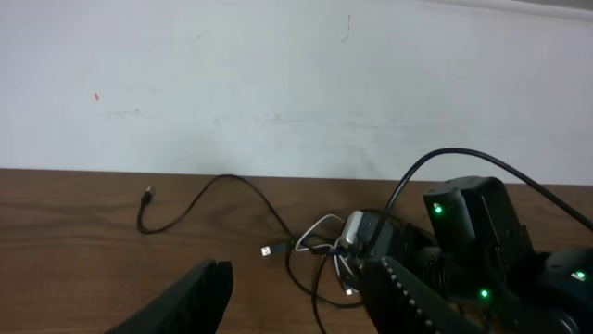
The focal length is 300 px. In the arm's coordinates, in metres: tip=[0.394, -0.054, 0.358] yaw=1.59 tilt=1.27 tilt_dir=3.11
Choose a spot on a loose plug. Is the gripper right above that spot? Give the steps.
Loose plug: pixel (267, 250)
Where the gripper would land: below the image
Error right in the image ≈ 0.004 m
Error up in the image ≈ 0.219 m
Image right, in the arm's axes = (cos(yaw), sin(yaw)) = (cos(1.59), sin(1.59)) = (-0.019, 1.000)
Image up, in the arm's axes = (-sin(yaw), cos(yaw)) = (-1.000, -0.019)
Move = error right × image right + error up × image up = 0.004 × (-0.019, 1.000) + 0.219 × (-1.000, -0.019) = (-0.219, 0.000) m
Target = tip + move = (0.394, -0.054) + (-0.219, 0.000) = (0.175, -0.054) m
Length of the move = √((-0.219)² + 0.000²) = 0.219 m
Lined up (within 0.02 m)? 0.219 ≥ 0.02, so no
